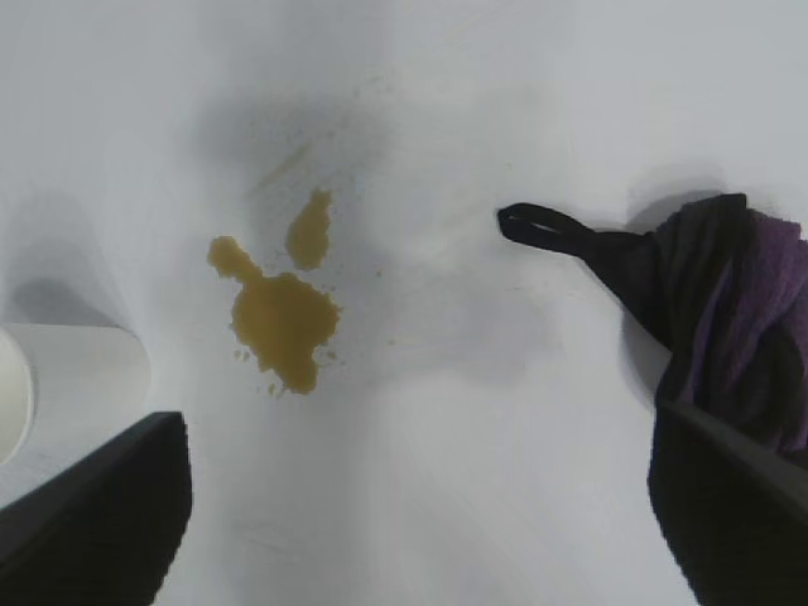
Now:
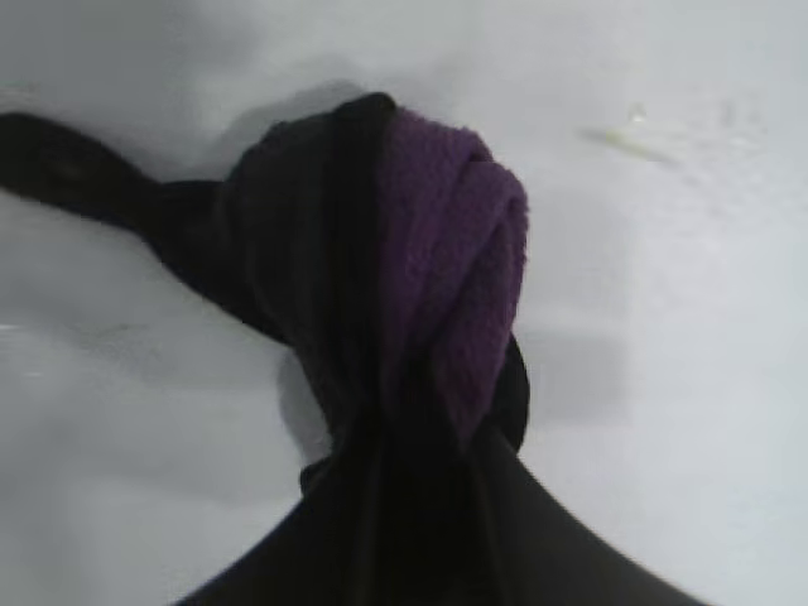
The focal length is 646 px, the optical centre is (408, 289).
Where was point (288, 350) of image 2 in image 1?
[609, 318]
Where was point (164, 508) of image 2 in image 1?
[519, 400]
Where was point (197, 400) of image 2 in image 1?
[550, 340]
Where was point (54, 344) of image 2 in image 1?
[480, 297]
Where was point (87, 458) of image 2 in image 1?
[482, 364]
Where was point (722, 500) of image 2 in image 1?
out of view
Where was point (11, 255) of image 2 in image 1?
[470, 248]
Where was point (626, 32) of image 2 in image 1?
out of view
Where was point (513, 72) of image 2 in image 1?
[770, 178]
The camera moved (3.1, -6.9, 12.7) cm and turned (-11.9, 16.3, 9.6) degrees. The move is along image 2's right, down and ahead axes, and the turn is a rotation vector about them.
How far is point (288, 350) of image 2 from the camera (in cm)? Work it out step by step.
Match in image 1: (609, 318)
Lens distortion: small
Corrected for the turn = (609, 318) rotated by (11.9, -16.3, -9.6) degrees = (412, 166)
Parallax in y = 166 − 350 = -184 px
Pixels from centre = 166 − 289 = -123 px
Depth = (focal length × move down − pixels from centre × move ahead) / parallax = (646 × (-6.9) − (-123) × 12.7) / (-184) = (-4457.4 − (-1562.1)) / (-184) = -2895.3 / (-184) = 15.7 cm
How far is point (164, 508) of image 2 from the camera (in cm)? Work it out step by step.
Match in image 1: (519, 400)
Lens distortion: small
Corrected for the turn = (519, 400) rotated by (11.9, -16.3, -9.6) degrees = (339, 260)
Parallax in y = 260 − 508 = -248 px
Pixels from centre = 260 − 289 = -29 px
Depth = (focal length × move down − pixels from centre × move ahead) / parallax = (646 × (-6.9) − (-29) × 12.7) / (-248) = (-4457.4 − (-368.3)) / (-248) = -4089.1 / (-248) = 16.5 cm
